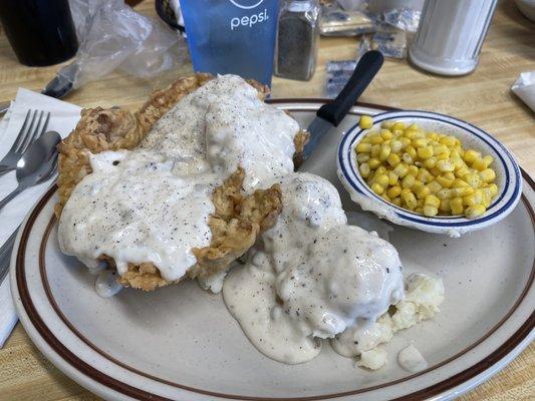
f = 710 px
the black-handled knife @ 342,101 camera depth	53 cm
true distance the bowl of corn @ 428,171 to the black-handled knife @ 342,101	9 cm
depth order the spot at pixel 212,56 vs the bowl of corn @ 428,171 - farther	the spot at pixel 212,56
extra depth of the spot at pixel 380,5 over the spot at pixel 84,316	30 cm
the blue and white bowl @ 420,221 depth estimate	44 cm
